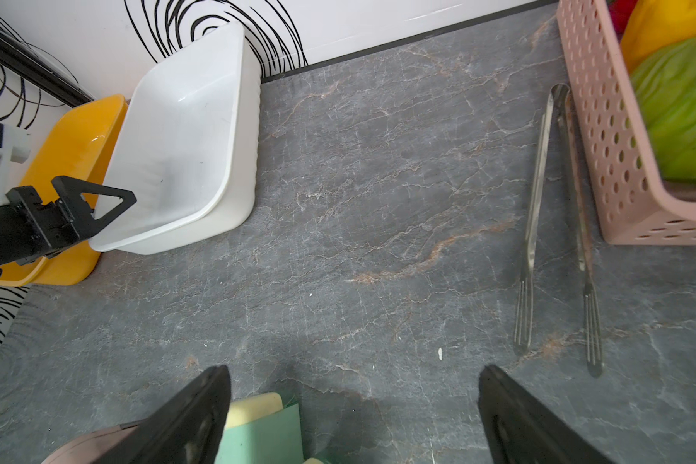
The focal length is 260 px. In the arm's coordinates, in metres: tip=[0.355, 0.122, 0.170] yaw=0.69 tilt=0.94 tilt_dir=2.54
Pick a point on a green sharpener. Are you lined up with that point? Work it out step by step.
Green sharpener: pixel (261, 429)
Going straight down, the gripper lands at: (418, 366)
Error right in the image ≈ -0.111 m
Error up in the image ≈ -0.040 m
Image right, in the arm's axes = (cos(yaw), sin(yaw)) = (cos(0.69), sin(0.69)) = (0.771, 0.637)
Image up, in the arm's axes = (-sin(yaw), cos(yaw)) = (-0.637, 0.771)
Move = error right × image right + error up × image up = -0.111 × (0.771, 0.637) + (-0.040) × (-0.637, 0.771) = (-0.060, -0.102) m
Target = tip + move = (0.355, 0.122) + (-0.060, -0.102) = (0.295, 0.020) m
Length of the move = √((-0.060)² + (-0.102)²) = 0.118 m
Lined up (within 0.02 m)? 0.118 ≥ 0.02, so no
